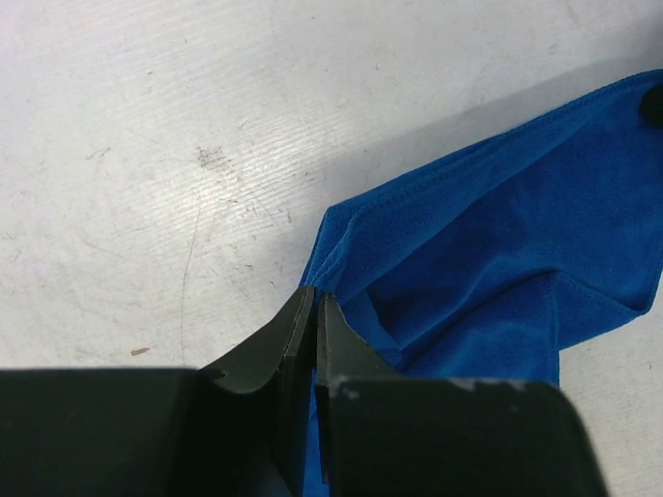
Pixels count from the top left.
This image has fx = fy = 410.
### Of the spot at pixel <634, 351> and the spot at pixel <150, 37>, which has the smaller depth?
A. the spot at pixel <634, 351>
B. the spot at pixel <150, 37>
B.

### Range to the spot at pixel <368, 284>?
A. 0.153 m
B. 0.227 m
B.

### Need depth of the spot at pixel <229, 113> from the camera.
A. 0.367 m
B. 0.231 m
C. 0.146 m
B.

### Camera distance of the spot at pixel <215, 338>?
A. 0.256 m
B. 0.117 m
A.

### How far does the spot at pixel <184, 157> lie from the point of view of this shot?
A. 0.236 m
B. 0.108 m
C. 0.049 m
A.

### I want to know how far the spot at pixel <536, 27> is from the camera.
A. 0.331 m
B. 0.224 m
B.

